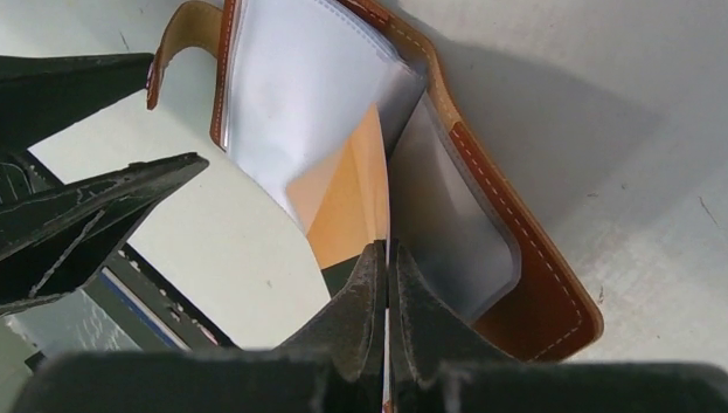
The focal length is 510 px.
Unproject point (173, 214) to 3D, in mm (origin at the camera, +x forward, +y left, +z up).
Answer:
(296, 109, -5)

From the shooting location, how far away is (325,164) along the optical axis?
17.3 cm

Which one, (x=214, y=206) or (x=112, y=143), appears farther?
(x=112, y=143)

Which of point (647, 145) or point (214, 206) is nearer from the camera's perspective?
point (647, 145)

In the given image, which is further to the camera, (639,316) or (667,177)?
(639,316)

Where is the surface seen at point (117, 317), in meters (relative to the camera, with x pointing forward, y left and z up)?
(0.449, 0.213, -0.096)

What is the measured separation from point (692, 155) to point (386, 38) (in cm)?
8.5

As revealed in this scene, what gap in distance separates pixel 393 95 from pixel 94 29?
186 millimetres

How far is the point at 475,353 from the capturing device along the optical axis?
0.07 m

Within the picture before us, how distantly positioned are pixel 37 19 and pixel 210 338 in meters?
0.22

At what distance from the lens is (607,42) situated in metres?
0.11

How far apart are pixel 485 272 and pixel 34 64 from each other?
0.17 m

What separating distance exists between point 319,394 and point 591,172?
0.385ft

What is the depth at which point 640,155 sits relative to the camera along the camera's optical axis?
0.12m

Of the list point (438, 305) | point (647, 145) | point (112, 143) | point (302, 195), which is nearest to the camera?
point (438, 305)

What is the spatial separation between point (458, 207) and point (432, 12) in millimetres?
54

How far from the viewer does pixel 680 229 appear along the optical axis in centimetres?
12.2

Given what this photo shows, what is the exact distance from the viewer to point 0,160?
21.1 cm

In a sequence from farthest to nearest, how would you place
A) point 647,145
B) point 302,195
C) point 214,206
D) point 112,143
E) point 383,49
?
point 112,143 → point 214,206 → point 302,195 → point 383,49 → point 647,145

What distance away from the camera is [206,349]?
36.5cm

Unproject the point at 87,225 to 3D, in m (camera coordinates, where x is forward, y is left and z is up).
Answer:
(0.189, 0.101, -0.007)

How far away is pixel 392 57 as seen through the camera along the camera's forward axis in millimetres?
138

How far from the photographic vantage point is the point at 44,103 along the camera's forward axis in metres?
0.19
